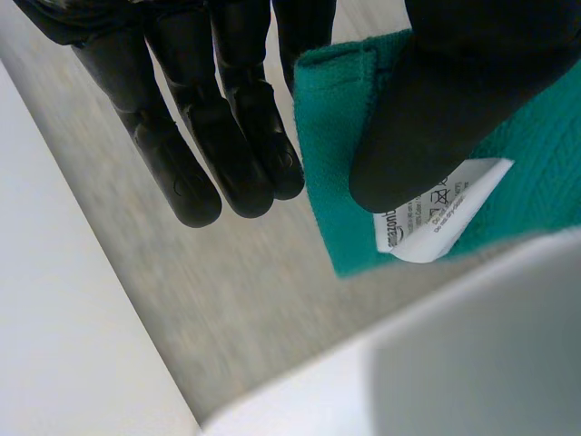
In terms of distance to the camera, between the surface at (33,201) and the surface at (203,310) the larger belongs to the surface at (203,310).
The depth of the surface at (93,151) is 607 millimetres.
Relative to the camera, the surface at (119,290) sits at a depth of 587 millimetres.
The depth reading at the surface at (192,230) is 609 millimetres.
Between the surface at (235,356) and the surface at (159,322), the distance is 144 millimetres.
